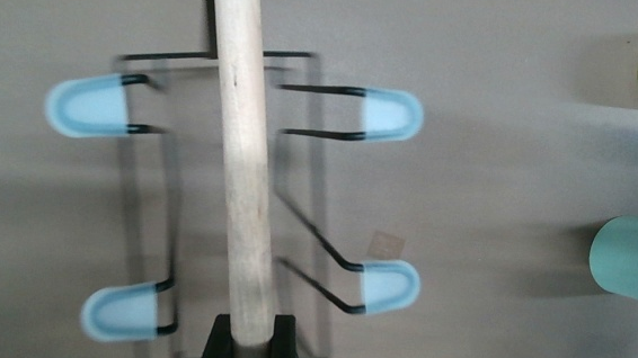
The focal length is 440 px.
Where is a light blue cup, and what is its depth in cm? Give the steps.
Location: (616, 243)
Opposite edges: (614, 218), (614, 293)
Apparent size = 293 - 218 = 75 px
True size ~ 6.7 cm
Distance from the camera = focal length * true size / apparent size = 440 * 6.7 / 75 = 39.3 cm
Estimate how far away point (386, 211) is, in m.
0.366
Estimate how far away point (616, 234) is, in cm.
38.4
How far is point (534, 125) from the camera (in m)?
0.383
